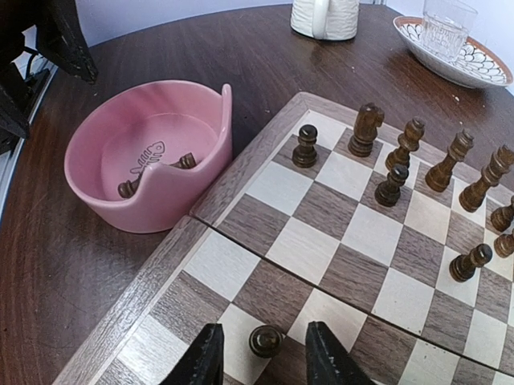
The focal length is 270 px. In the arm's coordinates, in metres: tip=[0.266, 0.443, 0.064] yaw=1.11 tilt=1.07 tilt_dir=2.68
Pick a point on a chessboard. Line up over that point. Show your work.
Chessboard: at (286, 246)
Where the gripper would land: (265, 340)
Gap right in the picture ≈ 0.011 m
Gap up in the picture ≈ 0.049 m
Picture right, in the arm's axes = (cos(yaw), sin(yaw)) = (cos(1.11), sin(1.11)) = (0.445, 0.896)
Picture up, in the arm's axes = (-sin(yaw), cos(yaw)) = (-0.896, 0.445)
Move = gap right · picture right + gap up · picture up = 0.011 · (0.445, 0.896) + 0.049 · (-0.896, 0.445) = (-0.039, 0.032) m
Goal = tip + move = (0.266, 0.443) + (-0.039, 0.032) = (0.227, 0.475) m
Length of the move = √((-0.039)² + 0.032²) = 0.050 m
Lined up already (within 0.02 m)? 0.050 ≥ 0.02, so no
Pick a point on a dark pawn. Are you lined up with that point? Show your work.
Dark pawn: at (388, 192)
Where the gripper would land: (265, 340)
Gap right in the picture ≈ 0.072 m
Gap up in the picture ≈ 0.075 m
Picture right, in the arm's axes = (cos(yaw), sin(yaw)) = (cos(1.11), sin(1.11)) = (0.445, 0.896)
Picture up, in the arm's axes = (-sin(yaw), cos(yaw)) = (-0.896, 0.445)
Move = gap right · picture right + gap up · picture up = 0.072 · (0.445, 0.896) + 0.075 · (-0.896, 0.445) = (-0.035, 0.098) m
Goal = tip + move = (0.266, 0.443) + (-0.035, 0.098) = (0.231, 0.541) m
Length of the move = √((-0.035)² + 0.098²) = 0.104 m
Lined up (within 0.02 m)? 0.104 ≥ 0.02, so no
